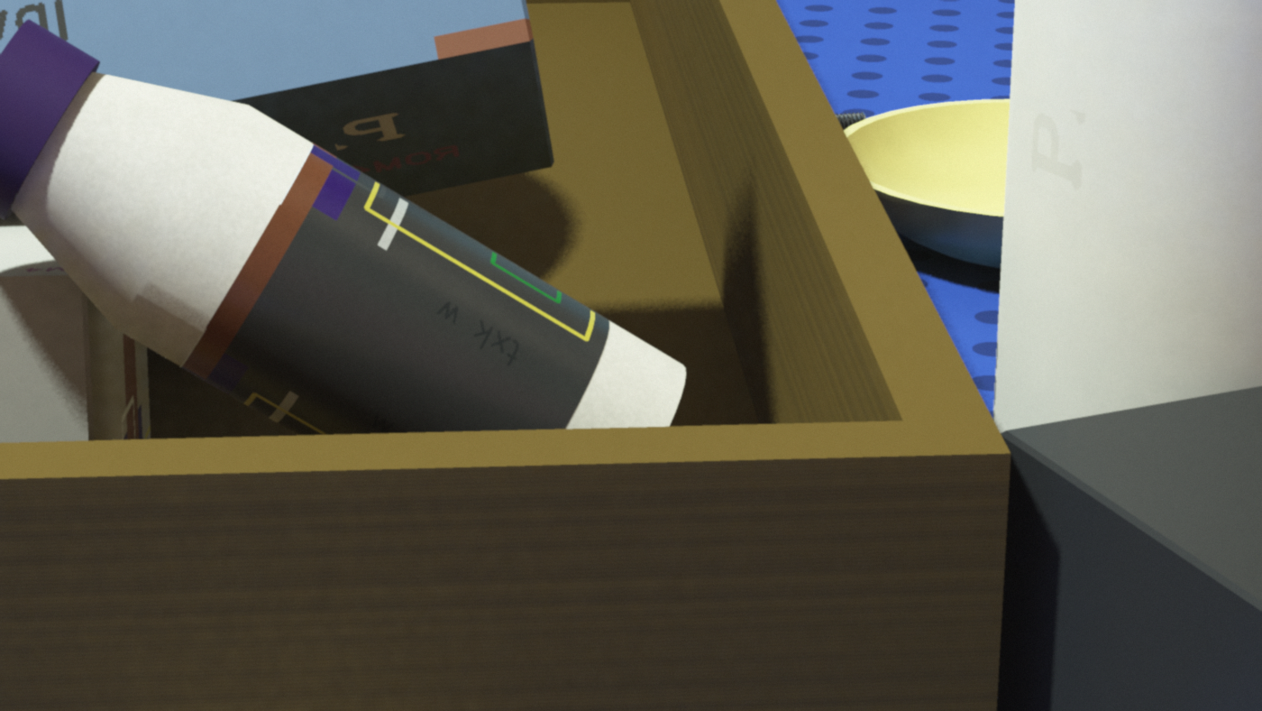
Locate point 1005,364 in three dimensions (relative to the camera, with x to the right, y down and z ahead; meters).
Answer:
(0.066, 0.002, 0.492)

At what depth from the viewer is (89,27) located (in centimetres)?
51.3

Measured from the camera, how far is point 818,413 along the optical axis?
1.687 feet

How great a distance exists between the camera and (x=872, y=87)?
34.85 inches

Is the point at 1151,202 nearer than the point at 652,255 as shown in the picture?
Yes

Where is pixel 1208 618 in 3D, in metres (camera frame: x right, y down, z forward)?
(0.079, 0.036, 0.382)

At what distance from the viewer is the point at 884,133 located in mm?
762

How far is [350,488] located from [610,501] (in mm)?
38

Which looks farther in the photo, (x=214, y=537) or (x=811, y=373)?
(x=811, y=373)

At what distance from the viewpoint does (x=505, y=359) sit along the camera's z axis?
44.3cm

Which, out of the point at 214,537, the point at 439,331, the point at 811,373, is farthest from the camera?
the point at 811,373

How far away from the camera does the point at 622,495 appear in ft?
1.33

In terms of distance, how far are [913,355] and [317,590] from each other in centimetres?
10.5

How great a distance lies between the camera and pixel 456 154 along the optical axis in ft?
1.83

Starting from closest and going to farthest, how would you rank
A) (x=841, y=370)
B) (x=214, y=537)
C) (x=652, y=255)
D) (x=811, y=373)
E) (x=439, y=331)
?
(x=214, y=537), (x=439, y=331), (x=841, y=370), (x=811, y=373), (x=652, y=255)

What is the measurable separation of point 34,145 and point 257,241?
0.04 metres

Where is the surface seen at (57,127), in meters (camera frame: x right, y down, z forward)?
(-0.090, -0.036, 0.437)

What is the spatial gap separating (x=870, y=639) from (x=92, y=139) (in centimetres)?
14.4

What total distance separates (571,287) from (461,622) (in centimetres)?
28.9

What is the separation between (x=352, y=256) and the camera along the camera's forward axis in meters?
0.44

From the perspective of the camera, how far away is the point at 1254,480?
409 millimetres

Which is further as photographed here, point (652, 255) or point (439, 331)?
point (652, 255)

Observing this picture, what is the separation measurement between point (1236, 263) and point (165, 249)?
0.565 feet
